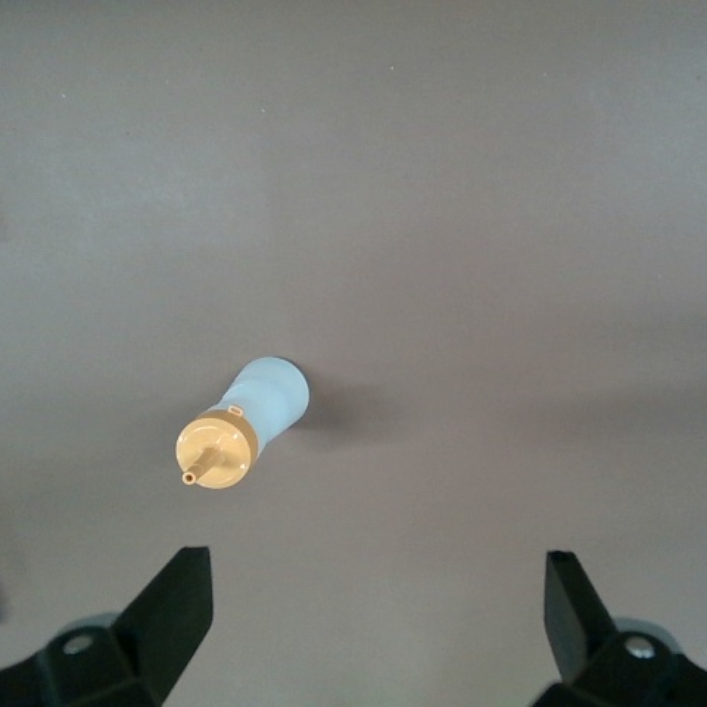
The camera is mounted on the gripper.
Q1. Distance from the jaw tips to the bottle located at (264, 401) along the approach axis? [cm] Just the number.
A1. 29.2

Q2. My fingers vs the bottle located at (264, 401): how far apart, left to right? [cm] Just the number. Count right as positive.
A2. -11.1

